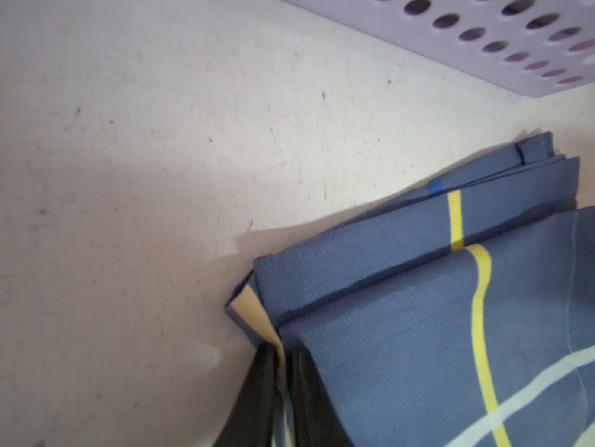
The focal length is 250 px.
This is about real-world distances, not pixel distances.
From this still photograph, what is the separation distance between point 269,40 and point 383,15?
0.045 metres

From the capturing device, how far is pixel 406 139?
0.389 feet

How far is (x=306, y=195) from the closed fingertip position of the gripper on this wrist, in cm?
6.1

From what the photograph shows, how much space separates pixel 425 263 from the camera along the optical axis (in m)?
0.124

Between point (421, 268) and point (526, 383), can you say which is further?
point (526, 383)

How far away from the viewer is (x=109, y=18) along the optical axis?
0.071 meters

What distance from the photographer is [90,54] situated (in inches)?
2.72

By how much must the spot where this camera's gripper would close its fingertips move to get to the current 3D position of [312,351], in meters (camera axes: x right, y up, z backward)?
(0.012, 0.000, -0.008)

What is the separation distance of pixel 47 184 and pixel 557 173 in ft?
0.810

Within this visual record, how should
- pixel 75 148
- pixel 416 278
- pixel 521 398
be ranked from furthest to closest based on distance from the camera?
pixel 521 398
pixel 416 278
pixel 75 148

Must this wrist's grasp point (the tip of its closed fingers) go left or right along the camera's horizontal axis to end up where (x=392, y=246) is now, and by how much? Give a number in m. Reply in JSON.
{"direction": "right", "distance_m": 0.049}

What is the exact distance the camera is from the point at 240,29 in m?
0.086

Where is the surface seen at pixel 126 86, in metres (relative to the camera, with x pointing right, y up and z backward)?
(-0.053, 0.040, -0.073)

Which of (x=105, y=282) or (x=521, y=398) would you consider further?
(x=521, y=398)

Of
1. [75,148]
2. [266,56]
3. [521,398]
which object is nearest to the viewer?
[75,148]

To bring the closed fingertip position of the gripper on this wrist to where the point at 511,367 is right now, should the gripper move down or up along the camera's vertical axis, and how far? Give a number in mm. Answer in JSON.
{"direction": "down", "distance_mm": 26}

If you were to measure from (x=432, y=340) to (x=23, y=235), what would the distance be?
0.528ft

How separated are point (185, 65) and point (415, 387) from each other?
158mm

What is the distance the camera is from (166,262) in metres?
0.081

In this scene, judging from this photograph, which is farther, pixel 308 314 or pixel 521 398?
pixel 521 398

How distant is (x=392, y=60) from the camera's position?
0.114 m

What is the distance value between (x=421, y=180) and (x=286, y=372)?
0.099 meters

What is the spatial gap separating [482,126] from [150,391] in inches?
7.40

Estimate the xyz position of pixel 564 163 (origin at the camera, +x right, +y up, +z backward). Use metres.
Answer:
(0.161, 0.034, -0.162)

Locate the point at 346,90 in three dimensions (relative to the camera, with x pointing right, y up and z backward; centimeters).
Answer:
(2.0, 5.2, -10.5)

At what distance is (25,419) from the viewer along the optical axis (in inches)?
2.68

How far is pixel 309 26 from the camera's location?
0.318ft
